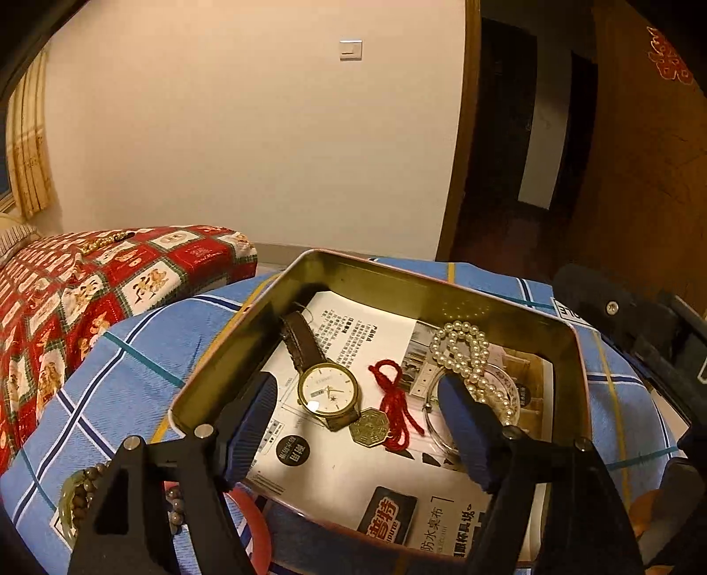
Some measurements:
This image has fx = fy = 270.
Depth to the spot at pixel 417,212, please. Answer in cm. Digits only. 114.2
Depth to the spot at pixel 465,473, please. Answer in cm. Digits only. 12.1
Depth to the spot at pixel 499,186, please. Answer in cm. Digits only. 233.1
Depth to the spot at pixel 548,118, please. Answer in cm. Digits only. 169.9
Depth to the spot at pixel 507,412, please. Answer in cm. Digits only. 13.9
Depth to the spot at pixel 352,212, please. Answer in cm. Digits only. 119.1
